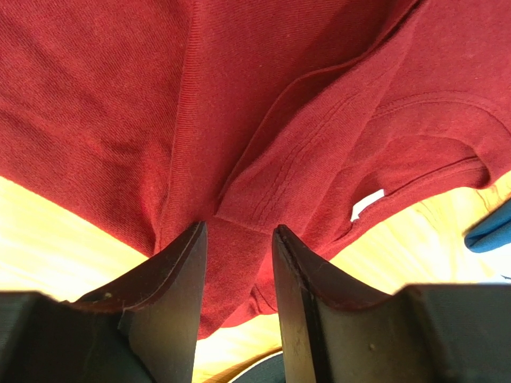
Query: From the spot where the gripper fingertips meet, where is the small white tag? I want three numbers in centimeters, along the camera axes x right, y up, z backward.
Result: (8.4, 1.4, -5.6)
